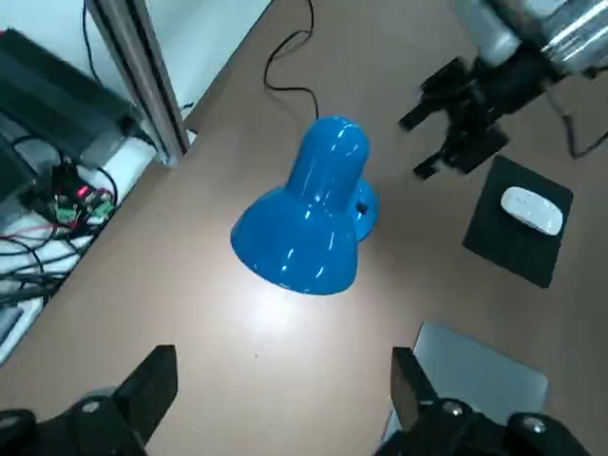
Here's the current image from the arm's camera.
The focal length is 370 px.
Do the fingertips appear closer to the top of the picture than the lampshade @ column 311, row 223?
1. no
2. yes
1
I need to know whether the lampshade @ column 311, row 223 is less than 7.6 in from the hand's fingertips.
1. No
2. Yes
2
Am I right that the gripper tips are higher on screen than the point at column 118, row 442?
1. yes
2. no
1
